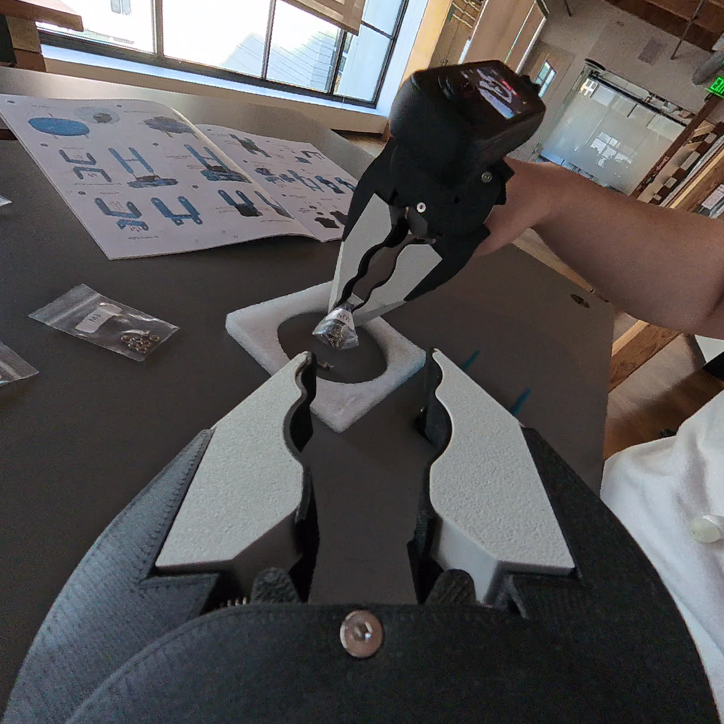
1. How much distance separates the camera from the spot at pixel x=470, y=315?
41.2 cm from the camera.
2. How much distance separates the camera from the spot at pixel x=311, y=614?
5.0 cm from the camera.
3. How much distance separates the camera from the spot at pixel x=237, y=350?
25.2 cm from the camera.
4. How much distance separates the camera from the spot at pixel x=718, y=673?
15.5 cm from the camera.
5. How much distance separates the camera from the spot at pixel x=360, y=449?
22.7 cm from the camera.
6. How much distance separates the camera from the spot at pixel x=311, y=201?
47.8 cm from the camera.
